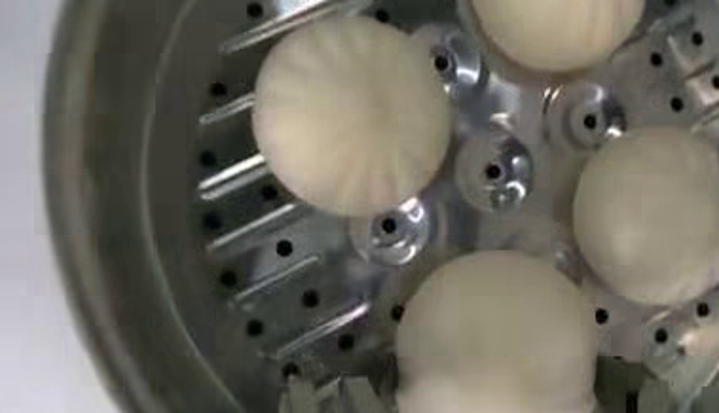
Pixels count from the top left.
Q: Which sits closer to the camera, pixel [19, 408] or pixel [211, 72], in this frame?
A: pixel [211, 72]
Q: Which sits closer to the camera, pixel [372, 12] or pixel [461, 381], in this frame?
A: pixel [461, 381]
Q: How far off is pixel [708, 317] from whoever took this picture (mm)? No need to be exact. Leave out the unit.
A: 245
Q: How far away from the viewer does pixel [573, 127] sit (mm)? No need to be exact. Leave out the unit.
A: 253
